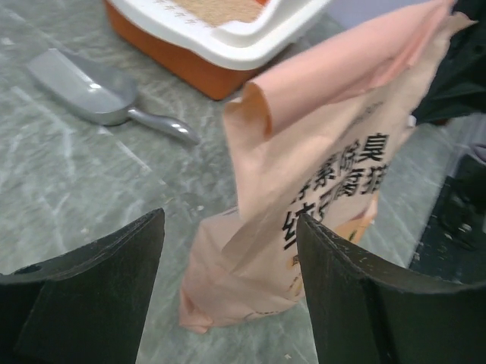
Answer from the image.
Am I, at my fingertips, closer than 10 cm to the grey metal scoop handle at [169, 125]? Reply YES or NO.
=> NO.
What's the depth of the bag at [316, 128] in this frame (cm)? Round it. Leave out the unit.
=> 12
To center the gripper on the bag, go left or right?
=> right
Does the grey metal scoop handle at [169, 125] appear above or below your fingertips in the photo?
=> Above.
